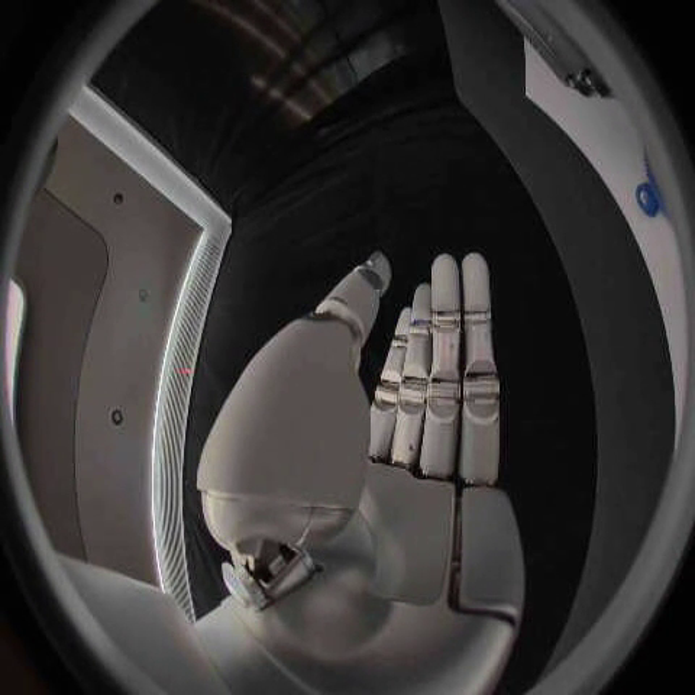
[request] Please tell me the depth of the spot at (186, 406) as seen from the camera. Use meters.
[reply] Approximately 1.26 metres.
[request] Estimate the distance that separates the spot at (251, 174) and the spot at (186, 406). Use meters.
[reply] Approximately 1.58 metres.
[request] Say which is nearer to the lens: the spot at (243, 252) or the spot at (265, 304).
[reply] The spot at (265, 304).
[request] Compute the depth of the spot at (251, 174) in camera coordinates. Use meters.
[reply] Approximately 1.20 metres.
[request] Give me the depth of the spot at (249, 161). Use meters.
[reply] Approximately 1.10 metres.
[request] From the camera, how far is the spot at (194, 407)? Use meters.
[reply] Approximately 1.24 metres.
